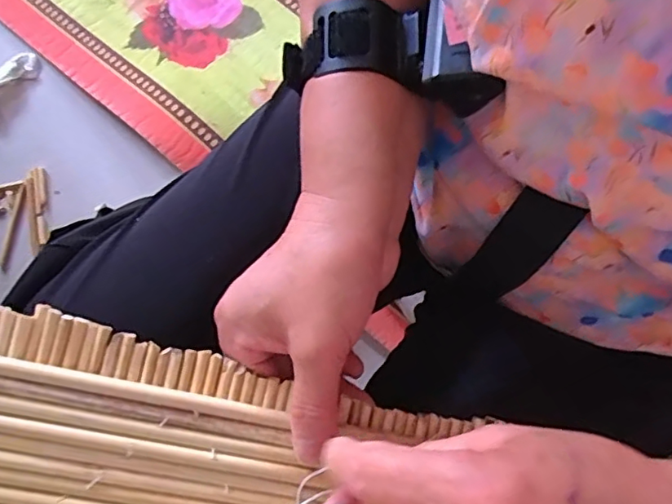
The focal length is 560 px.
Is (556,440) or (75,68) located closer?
(556,440)

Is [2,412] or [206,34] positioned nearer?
[2,412]

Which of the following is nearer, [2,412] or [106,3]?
[2,412]

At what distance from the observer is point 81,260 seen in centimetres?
30.7

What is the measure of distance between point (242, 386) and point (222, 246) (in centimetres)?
7.6

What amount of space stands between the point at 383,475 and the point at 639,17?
0.562 feet

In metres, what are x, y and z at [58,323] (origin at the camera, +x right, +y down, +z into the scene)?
(-0.125, 0.032, 0.254)

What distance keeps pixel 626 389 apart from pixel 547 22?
0.233 meters

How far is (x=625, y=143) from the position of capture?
0.745 ft

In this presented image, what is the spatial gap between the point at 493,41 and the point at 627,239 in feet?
0.400

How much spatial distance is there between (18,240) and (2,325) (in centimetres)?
49.4

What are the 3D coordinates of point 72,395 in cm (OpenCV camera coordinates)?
(-11.4, 6.2, 24.6)

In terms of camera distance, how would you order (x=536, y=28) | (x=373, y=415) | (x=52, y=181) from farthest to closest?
(x=52, y=181) → (x=373, y=415) → (x=536, y=28)

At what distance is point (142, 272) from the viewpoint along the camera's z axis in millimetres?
292

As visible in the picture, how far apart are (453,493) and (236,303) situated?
0.128m

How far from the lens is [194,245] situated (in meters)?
0.299

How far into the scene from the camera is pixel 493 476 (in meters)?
0.178

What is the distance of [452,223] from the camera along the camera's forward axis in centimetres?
32.0

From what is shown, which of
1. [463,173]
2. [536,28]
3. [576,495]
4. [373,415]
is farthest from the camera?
[463,173]

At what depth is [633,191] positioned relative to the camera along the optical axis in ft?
0.782

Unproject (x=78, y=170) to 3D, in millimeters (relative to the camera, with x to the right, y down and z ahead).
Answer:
(-326, -104, 717)

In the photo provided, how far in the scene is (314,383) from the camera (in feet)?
0.780

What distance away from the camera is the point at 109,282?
28.9 cm
